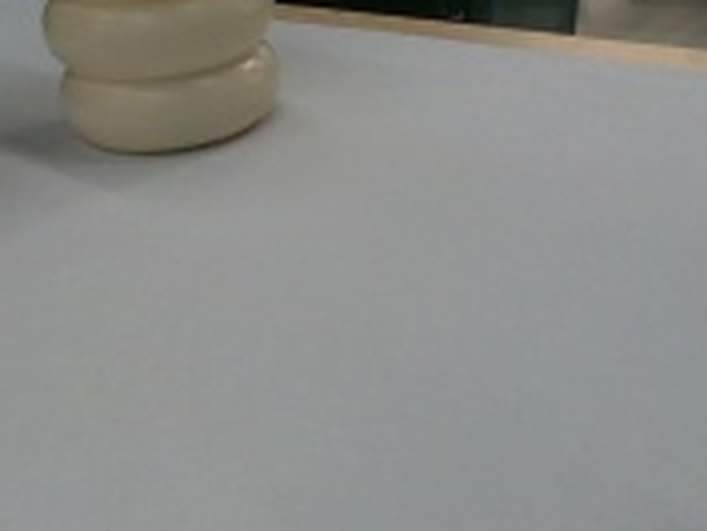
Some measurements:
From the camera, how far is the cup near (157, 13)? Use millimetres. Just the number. 350
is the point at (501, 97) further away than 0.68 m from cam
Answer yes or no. no
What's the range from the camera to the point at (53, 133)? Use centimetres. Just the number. 41.3
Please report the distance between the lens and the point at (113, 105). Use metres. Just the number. 0.365
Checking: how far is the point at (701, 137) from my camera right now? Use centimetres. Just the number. 35.7
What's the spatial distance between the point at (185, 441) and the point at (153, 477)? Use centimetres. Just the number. 1.4
